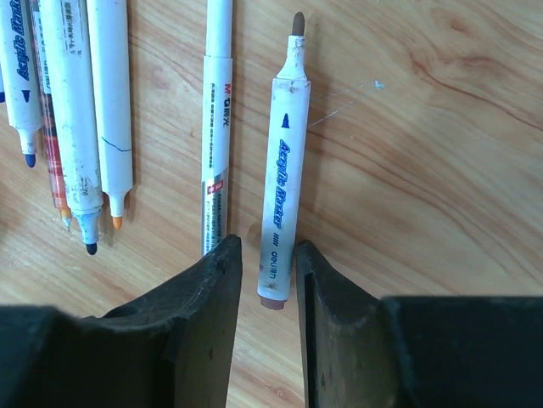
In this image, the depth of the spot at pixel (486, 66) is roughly 11.0 cm.
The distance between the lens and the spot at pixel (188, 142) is 14.8 cm.
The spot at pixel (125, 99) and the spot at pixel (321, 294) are 11.0 cm apart.
